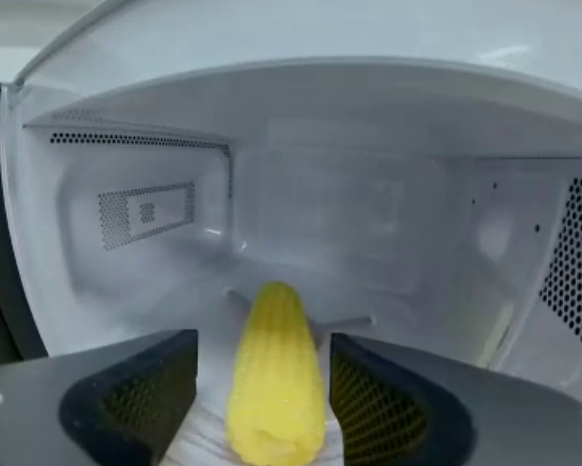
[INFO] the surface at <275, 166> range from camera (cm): 34.6
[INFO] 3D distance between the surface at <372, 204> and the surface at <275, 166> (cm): 14.7
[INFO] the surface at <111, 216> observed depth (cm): 19.4
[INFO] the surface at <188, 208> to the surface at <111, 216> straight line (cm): 12.3
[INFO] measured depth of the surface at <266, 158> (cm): 34.8
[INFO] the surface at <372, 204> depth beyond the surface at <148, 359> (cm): 24.7
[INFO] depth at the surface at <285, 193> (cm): 35.2
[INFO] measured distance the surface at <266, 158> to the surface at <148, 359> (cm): 32.0
